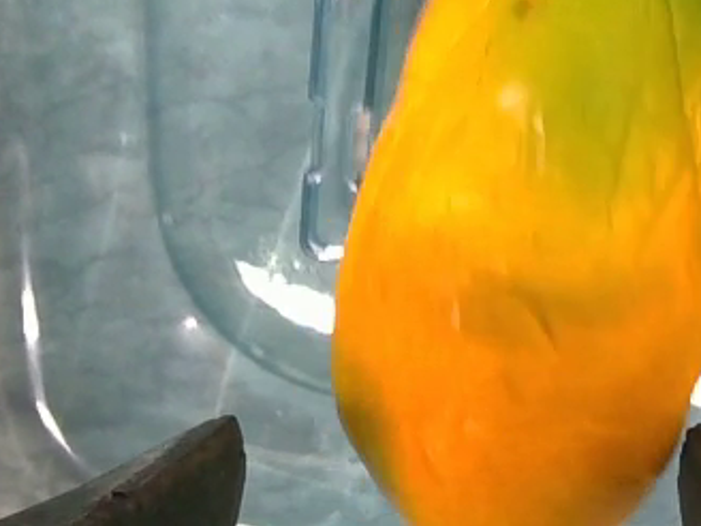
Give me the depth of the spot at pixel (387, 458). Give it in cm. Just the number. 13.5
Give me the depth of the spot at pixel (69, 281). Give it in cm. Just the number. 22.4
Give me the depth of the spot at pixel (422, 3). Give it in cm. Just the number. 17.5
Give me the depth of the spot at pixel (28, 261). Give it in cm. Just the number. 22.6
